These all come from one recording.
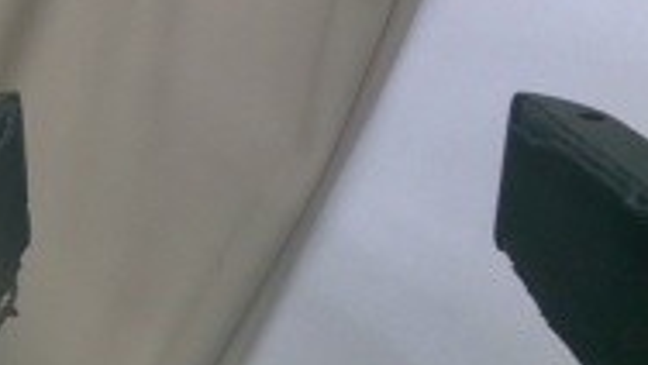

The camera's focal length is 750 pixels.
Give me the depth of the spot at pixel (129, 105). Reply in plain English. The depth is 18.0 cm.
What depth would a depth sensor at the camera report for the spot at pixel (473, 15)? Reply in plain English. Roughly 19.4 cm.
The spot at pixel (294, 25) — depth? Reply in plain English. Approximately 19.0 cm.
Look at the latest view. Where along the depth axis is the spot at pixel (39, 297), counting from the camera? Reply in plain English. 15.6 cm.
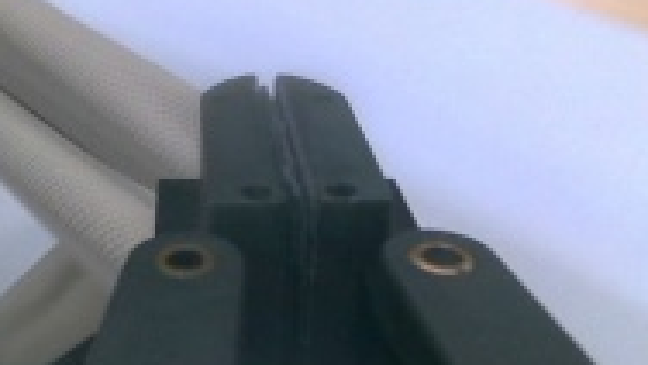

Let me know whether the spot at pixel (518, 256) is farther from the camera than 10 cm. yes
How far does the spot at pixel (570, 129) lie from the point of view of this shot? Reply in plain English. Depth: 32.7 cm.
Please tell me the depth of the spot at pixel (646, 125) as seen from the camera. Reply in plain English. Depth: 32.6 cm.
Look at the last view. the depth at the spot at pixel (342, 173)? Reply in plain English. I'd say 8.3 cm.
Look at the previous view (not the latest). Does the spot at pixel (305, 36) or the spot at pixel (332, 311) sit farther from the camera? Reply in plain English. My answer is the spot at pixel (305, 36).
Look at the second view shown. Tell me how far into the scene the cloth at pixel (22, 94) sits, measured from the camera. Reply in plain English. The cloth at pixel (22, 94) sits about 14.5 cm away.
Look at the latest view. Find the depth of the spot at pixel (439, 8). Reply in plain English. I'd estimate 39.1 cm.
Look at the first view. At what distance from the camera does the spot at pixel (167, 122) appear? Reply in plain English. The spot at pixel (167, 122) sits about 17.7 cm away.
